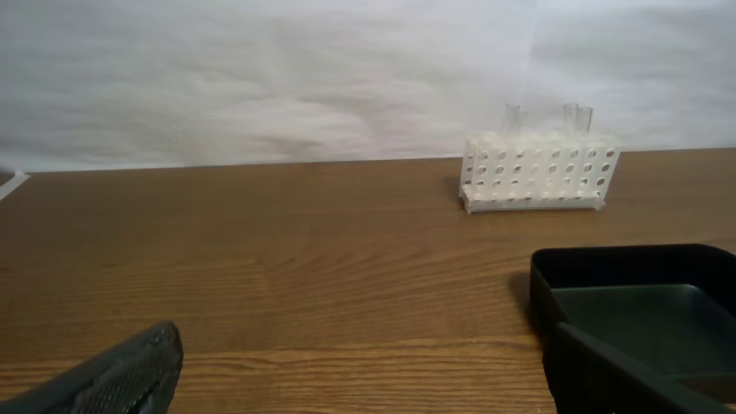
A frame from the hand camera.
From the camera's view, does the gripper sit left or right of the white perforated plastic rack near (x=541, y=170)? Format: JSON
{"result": "left"}
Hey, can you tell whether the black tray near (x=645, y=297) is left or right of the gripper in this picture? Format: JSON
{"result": "right"}
